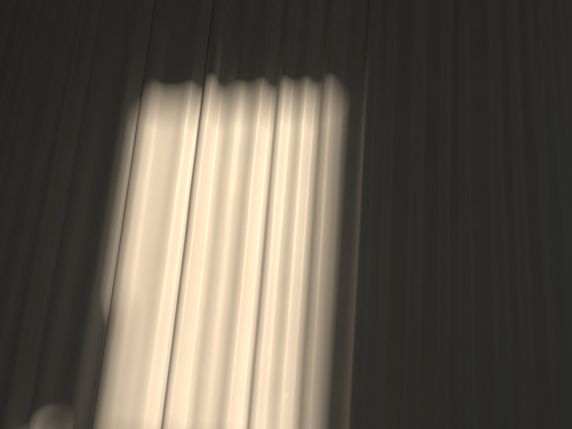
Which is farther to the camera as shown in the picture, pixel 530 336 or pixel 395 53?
pixel 395 53

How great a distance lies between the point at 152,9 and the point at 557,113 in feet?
12.0

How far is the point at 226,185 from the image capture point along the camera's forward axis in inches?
212

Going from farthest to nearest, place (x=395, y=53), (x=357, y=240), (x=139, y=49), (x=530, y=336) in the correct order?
(x=139, y=49) → (x=395, y=53) → (x=357, y=240) → (x=530, y=336)

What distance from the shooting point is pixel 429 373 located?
455 cm

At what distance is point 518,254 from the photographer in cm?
476

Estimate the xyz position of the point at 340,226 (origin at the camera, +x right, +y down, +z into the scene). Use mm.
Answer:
(421, 100, 5123)

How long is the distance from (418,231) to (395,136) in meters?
0.83

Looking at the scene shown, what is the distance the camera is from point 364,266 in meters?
4.89

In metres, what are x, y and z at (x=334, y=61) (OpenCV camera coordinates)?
(0.40, -1.27, 5.61)

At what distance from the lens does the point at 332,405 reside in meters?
4.64

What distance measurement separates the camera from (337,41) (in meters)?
5.69

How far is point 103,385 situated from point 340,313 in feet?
6.28

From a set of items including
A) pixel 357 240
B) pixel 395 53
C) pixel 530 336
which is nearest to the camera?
pixel 530 336

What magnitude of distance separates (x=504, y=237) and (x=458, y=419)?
137cm

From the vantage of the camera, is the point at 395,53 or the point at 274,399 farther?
the point at 395,53

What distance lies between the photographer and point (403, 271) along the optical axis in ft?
15.9

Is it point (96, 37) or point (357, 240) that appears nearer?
point (357, 240)

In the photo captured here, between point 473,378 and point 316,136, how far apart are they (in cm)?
227

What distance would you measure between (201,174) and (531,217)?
2576 mm

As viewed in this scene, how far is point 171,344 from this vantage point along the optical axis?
16.5 ft

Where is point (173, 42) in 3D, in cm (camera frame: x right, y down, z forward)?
(-102, -154, 601)

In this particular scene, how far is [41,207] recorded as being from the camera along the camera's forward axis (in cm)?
566
